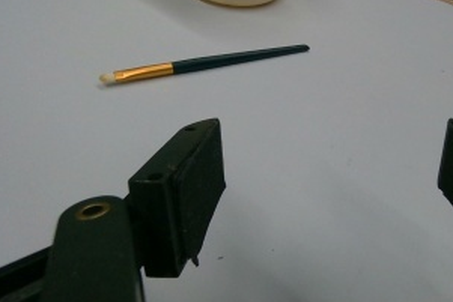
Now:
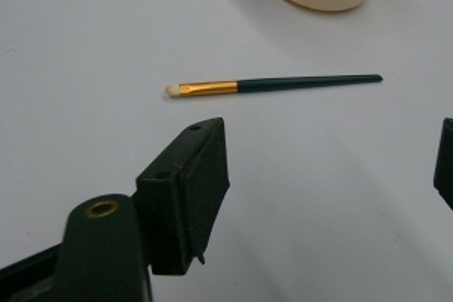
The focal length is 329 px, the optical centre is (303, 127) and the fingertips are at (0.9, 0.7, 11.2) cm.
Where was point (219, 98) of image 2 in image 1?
[155, 81]
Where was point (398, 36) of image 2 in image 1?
[317, 19]
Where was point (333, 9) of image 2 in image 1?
[253, 4]
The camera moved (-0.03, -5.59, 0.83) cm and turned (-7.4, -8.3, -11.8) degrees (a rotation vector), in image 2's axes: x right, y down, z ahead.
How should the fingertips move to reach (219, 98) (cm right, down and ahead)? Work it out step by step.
In image 1: (155, 81)
Lens distortion: small
With the camera's turn undone = (155, 81) rotated by (7.4, 8.3, 11.8) degrees = (222, 16)
Shift in y = 16 − 98 = -82 px
Pixels from centre = 16 − 127 = -111 px
Depth = (focal length × move down − pixels from centre × move ahead) ÷ shift = (329 × (-5.59) − (-111) × 0.83) ÷ (-82) = (-1839.11 − (-92.13)) ÷ (-82) = -1746.98 ÷ (-82) = 21.3 cm
Right of the camera = (x − centre x) × depth ÷ focal length = (219 − 303) × 21.3 ÷ 329 = -5.4 cm
Down from the camera = (y − centre y) × depth ÷ focal length = (98 − 127) × 21.3 ÷ 329 = -1.9 cm
Offset = (right, down, depth) − fingertips = (-5.4, -1.9, 21.3) − (0.9, 0.7, 11.2) = (-6.3, -2.6, 10.1) cm
Between the fingers? no
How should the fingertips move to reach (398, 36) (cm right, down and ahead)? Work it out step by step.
In image 1: (317, 19)
Lens distortion: small
With the camera's turn undone = (317, 19) rotated by (7.4, 8.3, 11.8) degrees = (395, -23)
Shift in y = -23 − 36 = -59 px
Pixels from centre = -23 − 127 = -150 px
Depth = (focal length × move down − pixels from centre × move ahead) ÷ shift = (329 × (-5.59) − (-150) × 0.83) ÷ (-59) = (-1839.11 − (-124.5)) ÷ (-59) = -1714.61 ÷ (-59) = 29.1 cm
Right of the camera = (x − centre x) × depth ÷ focal length = (398 − 303) × 29.1 ÷ 329 = 8.4 cm
Down from the camera = (y − centre y) × depth ÷ focal length = (36 − 127) × 29.1 ÷ 329 = -8.0 cm
Offset = (right, down, depth) − fingertips = (8.4, -8.0, 29.1) − (0.9, 0.7, 11.2) = (7.5, -8.7, 17.9) cm
Between the fingers? no
